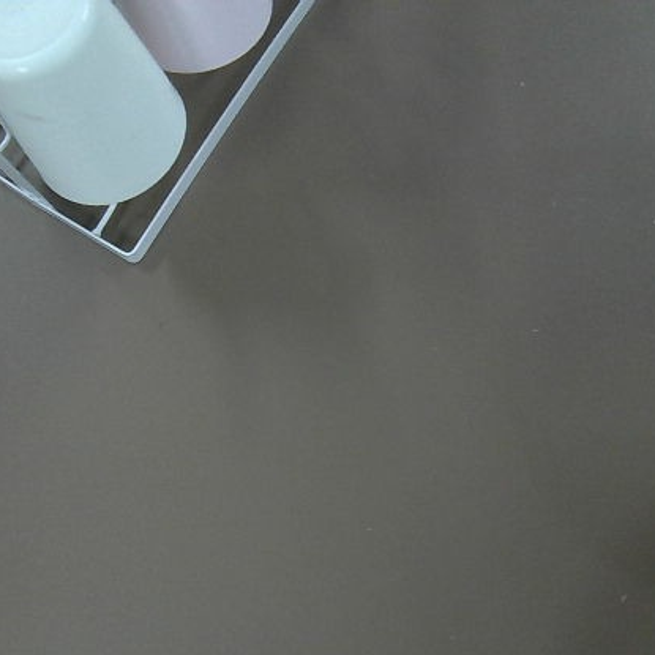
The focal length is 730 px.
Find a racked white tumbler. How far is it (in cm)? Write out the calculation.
Position in the image: (71, 79)
Endpoints: (9, 129), (136, 38)
Apparent span = √((136 - 9)² + (129 - 38)²) = 156 px
Physical span ≈ 6.4 cm
Depth = focal length × physical span / apparent span = 730 × 6.4 / 156 = 29.9 cm
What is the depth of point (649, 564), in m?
0.378
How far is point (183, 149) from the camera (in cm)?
43.0
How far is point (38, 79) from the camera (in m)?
0.271
